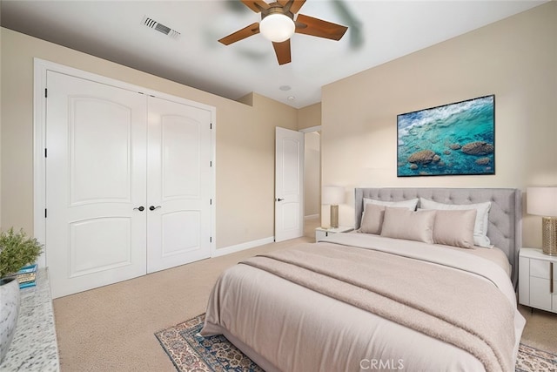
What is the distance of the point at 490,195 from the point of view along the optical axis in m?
2.41

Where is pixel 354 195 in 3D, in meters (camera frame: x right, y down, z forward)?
(1.16, 0.15, 3.55)

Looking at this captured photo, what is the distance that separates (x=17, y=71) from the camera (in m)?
2.22

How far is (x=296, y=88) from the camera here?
13.4ft

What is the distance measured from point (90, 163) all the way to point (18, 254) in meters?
1.68

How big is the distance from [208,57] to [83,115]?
162cm

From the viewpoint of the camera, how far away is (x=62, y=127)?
2.44m

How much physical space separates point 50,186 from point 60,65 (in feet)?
4.09

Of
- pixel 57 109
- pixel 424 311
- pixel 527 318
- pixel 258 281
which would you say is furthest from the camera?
pixel 57 109

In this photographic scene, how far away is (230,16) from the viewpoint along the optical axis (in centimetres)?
233

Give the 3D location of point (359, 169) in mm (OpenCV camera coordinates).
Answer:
(1220, -251, 3543)

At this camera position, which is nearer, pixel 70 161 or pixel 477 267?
pixel 477 267

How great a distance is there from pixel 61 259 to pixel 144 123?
5.77ft

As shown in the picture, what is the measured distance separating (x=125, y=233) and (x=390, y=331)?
3.02 metres

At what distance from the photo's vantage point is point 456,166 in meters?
2.68

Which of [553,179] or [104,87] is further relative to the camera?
[104,87]

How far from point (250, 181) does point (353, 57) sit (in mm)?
2523

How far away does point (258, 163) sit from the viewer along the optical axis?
4402 millimetres

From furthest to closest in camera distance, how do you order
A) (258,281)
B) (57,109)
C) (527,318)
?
(57,109) → (527,318) → (258,281)

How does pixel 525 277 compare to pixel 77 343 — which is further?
pixel 525 277

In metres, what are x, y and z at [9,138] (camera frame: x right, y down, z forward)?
(-2.51, -0.45, 2.18)

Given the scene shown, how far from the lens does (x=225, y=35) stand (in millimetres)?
2631

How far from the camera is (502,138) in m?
2.42
